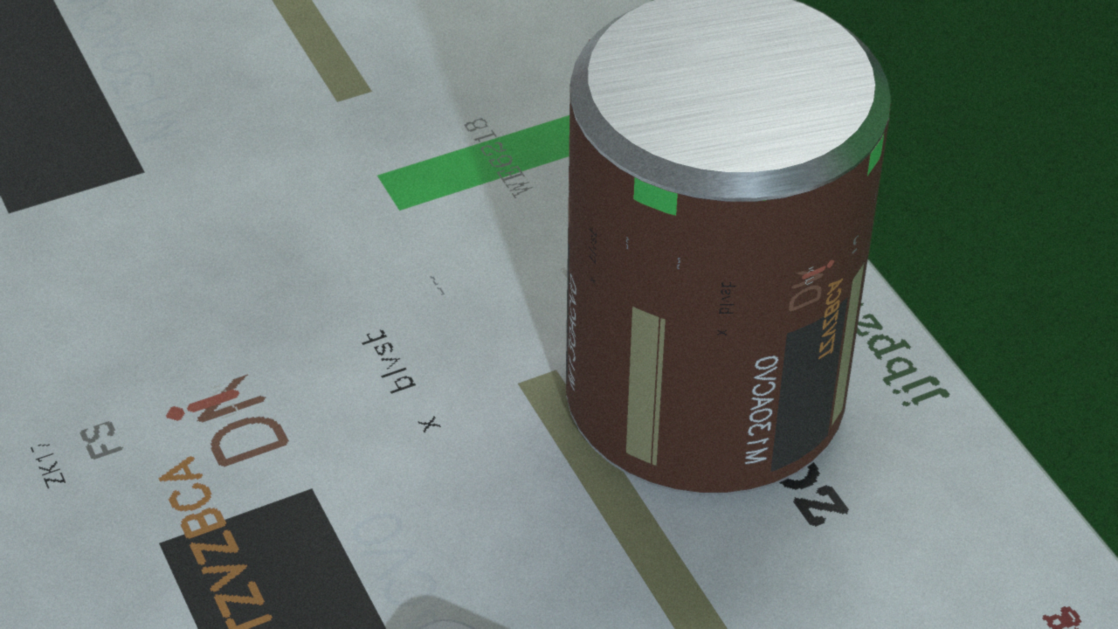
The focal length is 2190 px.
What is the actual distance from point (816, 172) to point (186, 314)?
0.660 ft

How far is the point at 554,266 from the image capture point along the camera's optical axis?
24.28 inches

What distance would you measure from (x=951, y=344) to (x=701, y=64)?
136.8 centimetres

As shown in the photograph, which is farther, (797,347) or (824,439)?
(824,439)

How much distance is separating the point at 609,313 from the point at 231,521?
0.11 m

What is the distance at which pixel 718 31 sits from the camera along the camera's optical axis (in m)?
0.52

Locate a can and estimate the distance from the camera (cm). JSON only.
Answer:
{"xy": [719, 238], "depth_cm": 49.0}

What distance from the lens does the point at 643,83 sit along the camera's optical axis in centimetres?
50.2

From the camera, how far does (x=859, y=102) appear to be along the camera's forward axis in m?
0.50

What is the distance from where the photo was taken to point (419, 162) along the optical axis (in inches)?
25.46

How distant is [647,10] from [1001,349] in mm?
1366

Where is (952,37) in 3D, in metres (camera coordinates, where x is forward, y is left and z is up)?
(2.128, -0.382, 0.269)

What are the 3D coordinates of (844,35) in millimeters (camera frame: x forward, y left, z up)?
(514, -67, 66)

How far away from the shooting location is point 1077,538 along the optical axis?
1.805 feet

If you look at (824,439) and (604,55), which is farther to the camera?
(824,439)

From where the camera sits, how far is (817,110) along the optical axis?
1.626 ft

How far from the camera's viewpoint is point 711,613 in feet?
1.75

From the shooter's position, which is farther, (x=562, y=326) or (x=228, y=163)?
(x=228, y=163)
